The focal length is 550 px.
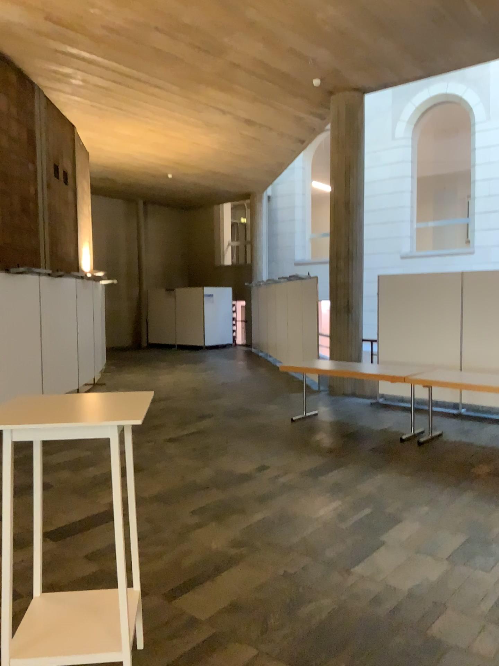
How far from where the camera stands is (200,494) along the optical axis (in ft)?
14.6

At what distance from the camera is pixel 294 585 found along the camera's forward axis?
306cm

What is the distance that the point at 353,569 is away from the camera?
10.6 ft

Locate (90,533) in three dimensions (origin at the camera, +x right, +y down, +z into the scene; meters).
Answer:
(-1.06, 1.39, 3.72)

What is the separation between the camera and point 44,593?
2725 mm

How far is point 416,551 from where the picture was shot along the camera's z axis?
3443 mm

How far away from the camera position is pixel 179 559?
3350mm

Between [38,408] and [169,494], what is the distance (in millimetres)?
2529

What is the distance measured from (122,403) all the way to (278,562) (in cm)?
169

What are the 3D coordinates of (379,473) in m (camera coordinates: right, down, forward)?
(1.16, 1.30, 4.90)

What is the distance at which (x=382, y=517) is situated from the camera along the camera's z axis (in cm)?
395

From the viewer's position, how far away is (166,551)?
3457 millimetres

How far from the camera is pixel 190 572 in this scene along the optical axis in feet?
10.5

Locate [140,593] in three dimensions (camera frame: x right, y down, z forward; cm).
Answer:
(-58, 143, 297)
